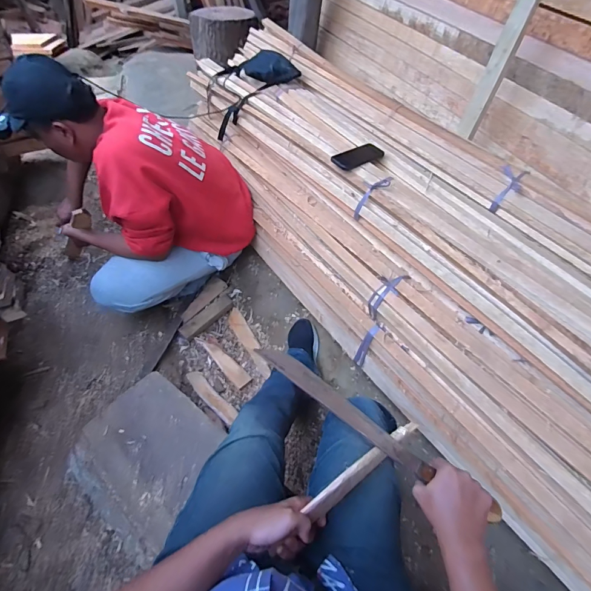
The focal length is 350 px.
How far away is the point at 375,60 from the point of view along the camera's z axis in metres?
1.468

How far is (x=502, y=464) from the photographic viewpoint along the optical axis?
0.750 metres

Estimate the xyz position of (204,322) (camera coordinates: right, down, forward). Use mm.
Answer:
(-349, 104, 1362)

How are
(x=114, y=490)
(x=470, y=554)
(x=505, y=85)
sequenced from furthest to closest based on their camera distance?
(x=505, y=85) → (x=114, y=490) → (x=470, y=554)

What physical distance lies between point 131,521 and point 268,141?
1.267 m

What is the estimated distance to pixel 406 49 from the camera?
4.350 ft

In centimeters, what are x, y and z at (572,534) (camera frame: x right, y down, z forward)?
(50.3, 43.3, 64.1)

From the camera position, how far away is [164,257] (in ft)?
3.894

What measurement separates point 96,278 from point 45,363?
0.408 m

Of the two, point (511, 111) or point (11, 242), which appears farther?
point (11, 242)

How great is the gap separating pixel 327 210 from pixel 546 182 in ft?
1.995

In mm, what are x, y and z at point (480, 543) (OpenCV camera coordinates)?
(235, 315, 449)

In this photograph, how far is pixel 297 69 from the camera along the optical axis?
143.5 centimetres

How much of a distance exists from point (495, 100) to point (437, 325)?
0.754m

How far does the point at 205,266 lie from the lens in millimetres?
1285

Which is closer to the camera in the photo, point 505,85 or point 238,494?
point 238,494

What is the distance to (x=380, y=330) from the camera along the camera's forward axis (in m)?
0.972

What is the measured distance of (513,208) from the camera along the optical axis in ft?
3.048

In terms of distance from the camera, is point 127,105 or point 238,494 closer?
point 238,494

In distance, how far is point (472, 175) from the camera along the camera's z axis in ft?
3.238

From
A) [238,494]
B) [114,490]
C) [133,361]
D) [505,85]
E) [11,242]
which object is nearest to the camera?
[238,494]

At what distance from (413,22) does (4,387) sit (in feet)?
6.322

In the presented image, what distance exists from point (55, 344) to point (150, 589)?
1.177 meters
